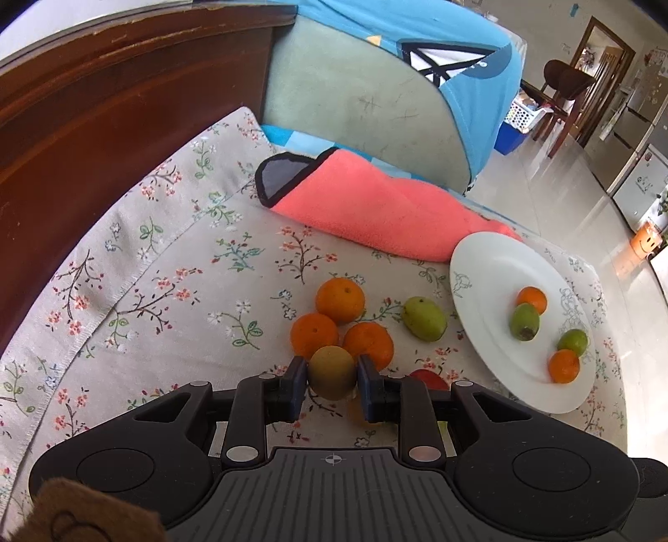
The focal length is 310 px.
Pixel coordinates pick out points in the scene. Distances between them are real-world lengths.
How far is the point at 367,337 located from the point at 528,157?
2.104 meters

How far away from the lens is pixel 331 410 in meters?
0.184

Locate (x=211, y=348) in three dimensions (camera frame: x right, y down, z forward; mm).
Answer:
(-80, 39, 188)

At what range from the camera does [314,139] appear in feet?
1.252

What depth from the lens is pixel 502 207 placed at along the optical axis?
1.090 m

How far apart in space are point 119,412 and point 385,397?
0.162 metres

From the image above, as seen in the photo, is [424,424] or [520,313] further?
[520,313]

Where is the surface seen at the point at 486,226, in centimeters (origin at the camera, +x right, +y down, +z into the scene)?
(17.4, -7.2, 32.5)

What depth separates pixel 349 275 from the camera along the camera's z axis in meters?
0.252

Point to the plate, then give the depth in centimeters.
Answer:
(479, 267), 28.2 centimeters

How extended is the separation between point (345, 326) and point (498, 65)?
0.341 m

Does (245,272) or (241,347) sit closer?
(241,347)

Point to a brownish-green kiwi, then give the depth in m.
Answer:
(332, 365), 0.137 m

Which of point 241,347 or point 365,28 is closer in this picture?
point 241,347

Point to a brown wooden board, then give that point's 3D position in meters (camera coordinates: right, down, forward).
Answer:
(104, 124), at (-0.165, -0.117, 0.154)

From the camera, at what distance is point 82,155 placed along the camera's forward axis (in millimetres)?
149

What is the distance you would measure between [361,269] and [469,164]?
0.796 ft

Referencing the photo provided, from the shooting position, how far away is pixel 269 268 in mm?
236

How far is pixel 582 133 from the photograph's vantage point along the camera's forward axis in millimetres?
2910

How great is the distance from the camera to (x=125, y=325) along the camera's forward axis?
0.181 m

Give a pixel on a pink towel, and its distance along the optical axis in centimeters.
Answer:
[375, 208], 27.3 centimeters

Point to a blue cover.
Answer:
[398, 22]
